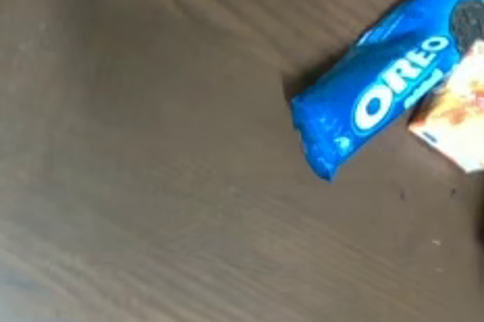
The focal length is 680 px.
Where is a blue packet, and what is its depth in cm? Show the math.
Pixel: (401, 61)
Opposite edges: (376, 23), (434, 89)
Span in pixels = sqrt((434 - 376)^2 + (89 - 23)^2) = 88 px
Actual span: about 5.6 cm
Distance = focal length * actual span / span in pixels = 680 * 5.6 / 88 = 43.3 cm
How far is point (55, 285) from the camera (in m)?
0.381
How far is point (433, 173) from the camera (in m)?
0.447
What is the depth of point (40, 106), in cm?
39.2
